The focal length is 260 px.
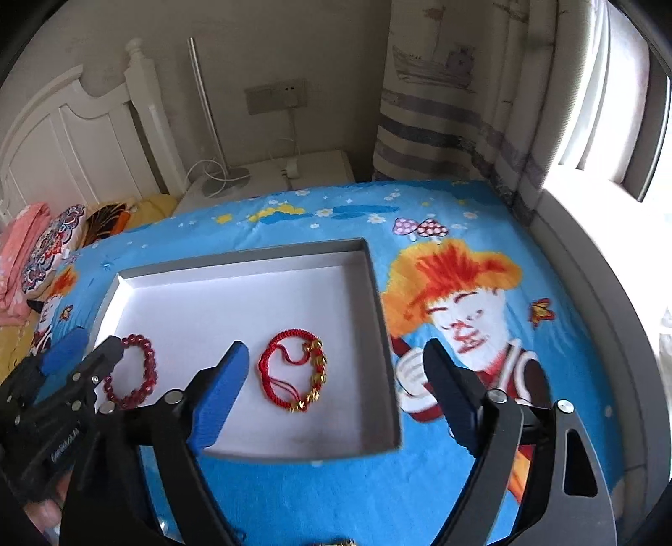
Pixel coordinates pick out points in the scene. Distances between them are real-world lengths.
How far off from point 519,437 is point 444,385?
0.127 ft

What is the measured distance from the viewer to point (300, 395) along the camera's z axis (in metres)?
0.17

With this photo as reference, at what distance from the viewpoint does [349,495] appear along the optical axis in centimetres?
12.5

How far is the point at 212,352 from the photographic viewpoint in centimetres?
19.4

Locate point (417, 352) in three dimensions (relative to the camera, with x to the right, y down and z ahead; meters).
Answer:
(0.061, 0.058, 0.188)

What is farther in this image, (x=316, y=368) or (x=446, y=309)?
(x=446, y=309)

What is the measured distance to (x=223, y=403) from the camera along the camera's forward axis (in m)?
0.08

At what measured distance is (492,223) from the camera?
281 mm

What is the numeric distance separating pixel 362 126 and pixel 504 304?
27.33 inches

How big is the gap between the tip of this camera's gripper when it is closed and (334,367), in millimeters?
62

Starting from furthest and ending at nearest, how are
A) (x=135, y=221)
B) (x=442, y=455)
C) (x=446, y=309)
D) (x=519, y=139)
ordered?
(x=135, y=221), (x=519, y=139), (x=446, y=309), (x=442, y=455)

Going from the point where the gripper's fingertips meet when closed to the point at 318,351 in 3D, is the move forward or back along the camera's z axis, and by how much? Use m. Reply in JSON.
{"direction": "forward", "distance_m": 0.055}

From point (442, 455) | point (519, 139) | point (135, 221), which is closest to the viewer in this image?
point (442, 455)

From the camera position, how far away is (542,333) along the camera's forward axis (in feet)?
0.60

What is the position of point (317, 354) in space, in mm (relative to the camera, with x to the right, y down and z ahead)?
(-15, 56, 183)

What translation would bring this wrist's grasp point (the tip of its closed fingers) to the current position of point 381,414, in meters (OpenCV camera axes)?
(0.028, 0.057, 0.028)

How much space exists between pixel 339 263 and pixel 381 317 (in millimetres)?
79

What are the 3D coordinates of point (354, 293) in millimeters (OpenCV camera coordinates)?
(14, 13, 223)

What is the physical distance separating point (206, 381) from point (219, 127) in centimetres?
81.1

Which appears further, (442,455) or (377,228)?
(377,228)

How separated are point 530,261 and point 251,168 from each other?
74.9 cm

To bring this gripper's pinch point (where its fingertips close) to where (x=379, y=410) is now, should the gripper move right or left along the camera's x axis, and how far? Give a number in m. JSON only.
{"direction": "right", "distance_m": 0.028}

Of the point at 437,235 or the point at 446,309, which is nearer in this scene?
the point at 446,309

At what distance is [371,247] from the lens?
261 mm

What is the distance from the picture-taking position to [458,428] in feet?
0.23

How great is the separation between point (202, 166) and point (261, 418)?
832 mm

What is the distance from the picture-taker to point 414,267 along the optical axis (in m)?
0.24
